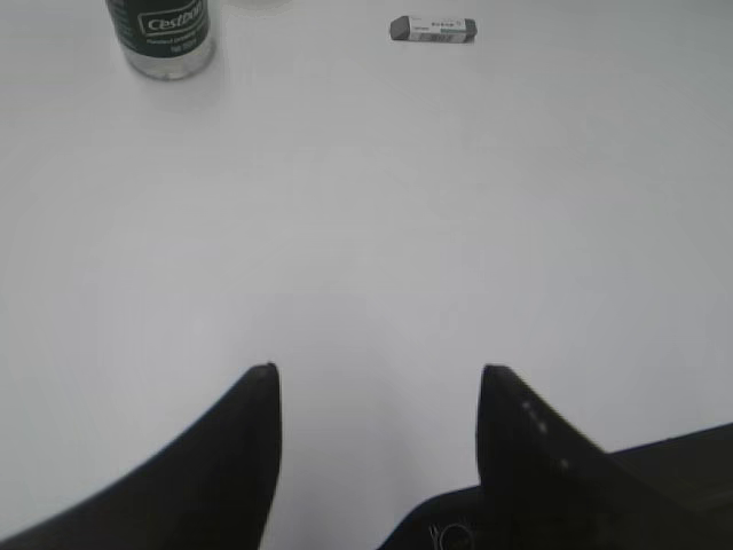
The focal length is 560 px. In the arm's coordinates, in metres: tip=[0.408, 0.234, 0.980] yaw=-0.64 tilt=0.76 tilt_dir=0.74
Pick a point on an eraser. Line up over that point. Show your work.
Eraser: pixel (434, 28)
Where the gripper would land: (301, 447)
Gap right in the picture ≈ 0.082 m
Gap up in the picture ≈ 0.299 m
Picture right, in the arm's axes = (cos(yaw), sin(yaw)) = (cos(-0.64), sin(-0.64)) = (0.802, -0.597)
Picture up, in the arm's axes = (-sin(yaw), cos(yaw)) = (0.597, 0.802)
Move = gap right × picture right + gap up × picture up = 0.082 × (0.802, -0.597) + 0.299 × (0.597, 0.802) = (0.244, 0.191) m
New position = tip + move = (0.408, 0.234) + (0.244, 0.191) = (0.652, 0.425) m
Length of the move = √(0.244² + 0.191²) = 0.310 m
Lined up already (within 0.02 m)? 0.310 ≥ 0.02, so no
